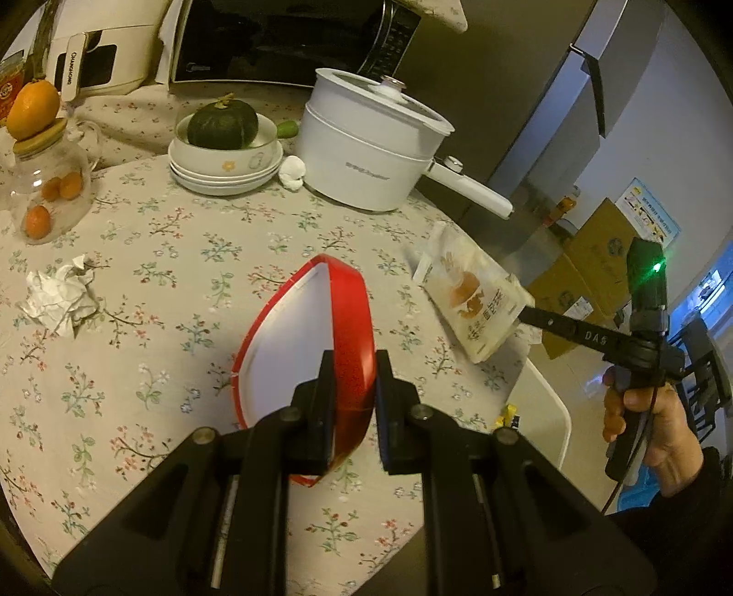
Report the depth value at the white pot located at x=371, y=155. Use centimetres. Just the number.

34.5

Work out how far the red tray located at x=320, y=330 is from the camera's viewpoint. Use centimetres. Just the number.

15.3

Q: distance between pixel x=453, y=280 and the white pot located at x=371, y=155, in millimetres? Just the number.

195

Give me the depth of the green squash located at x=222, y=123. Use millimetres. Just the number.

278

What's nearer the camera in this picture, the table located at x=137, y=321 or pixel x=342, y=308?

pixel x=342, y=308

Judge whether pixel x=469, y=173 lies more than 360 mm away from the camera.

Yes.

